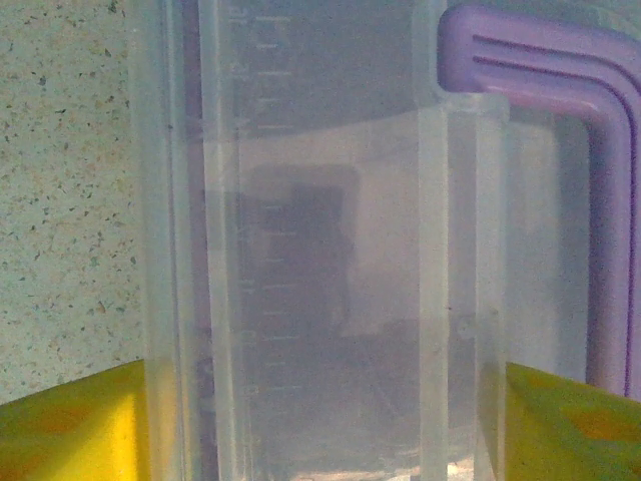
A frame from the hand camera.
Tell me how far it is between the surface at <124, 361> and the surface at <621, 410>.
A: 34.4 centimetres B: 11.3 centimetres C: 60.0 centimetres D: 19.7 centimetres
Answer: D
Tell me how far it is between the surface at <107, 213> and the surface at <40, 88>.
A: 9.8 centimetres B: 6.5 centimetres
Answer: B
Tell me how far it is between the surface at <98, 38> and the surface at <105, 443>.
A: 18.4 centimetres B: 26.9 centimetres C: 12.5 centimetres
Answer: A
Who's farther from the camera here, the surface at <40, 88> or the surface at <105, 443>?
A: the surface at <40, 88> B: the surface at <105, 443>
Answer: A
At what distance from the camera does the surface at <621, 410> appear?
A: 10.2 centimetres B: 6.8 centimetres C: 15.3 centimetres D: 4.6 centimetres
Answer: B
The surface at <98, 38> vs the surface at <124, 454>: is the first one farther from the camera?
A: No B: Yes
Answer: B
